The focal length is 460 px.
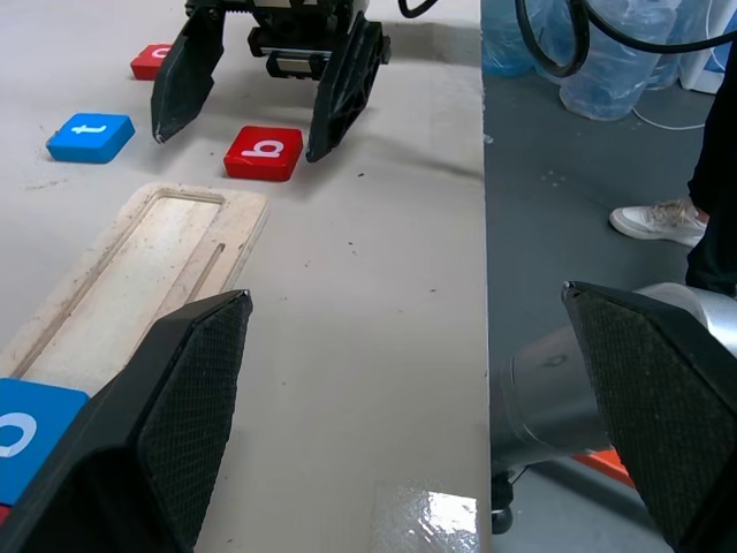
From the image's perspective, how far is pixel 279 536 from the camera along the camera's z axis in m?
0.113

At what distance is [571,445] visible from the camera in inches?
13.33

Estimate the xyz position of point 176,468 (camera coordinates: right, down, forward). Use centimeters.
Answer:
(-2.8, 2.8, 6.5)

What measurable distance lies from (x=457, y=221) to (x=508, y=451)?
10.41 inches

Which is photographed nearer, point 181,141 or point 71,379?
point 71,379

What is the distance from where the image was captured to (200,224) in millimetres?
187

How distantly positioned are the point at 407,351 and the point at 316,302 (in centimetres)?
3.7

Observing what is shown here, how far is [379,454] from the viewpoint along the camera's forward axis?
0.127 m

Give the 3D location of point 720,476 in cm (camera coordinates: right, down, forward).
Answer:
(4.7, 2.7, 6.0)

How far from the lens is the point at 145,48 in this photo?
0.280 metres

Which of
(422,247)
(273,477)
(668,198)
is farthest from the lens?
(668,198)

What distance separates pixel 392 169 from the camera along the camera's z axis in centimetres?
21.4

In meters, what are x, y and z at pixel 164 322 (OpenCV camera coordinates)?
(-0.035, 0.008, 0.078)

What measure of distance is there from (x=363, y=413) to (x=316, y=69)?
18.0 centimetres

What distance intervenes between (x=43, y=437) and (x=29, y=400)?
0.046ft

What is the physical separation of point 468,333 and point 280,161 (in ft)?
0.374

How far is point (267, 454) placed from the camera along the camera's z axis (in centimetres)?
12.7

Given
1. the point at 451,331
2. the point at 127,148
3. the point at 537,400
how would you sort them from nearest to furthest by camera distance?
the point at 451,331 → the point at 127,148 → the point at 537,400

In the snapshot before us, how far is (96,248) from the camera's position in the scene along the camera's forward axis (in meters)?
0.175

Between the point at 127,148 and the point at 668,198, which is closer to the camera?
the point at 127,148

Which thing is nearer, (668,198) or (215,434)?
(215,434)

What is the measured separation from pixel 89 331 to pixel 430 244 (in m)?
0.126

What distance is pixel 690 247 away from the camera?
1079 mm
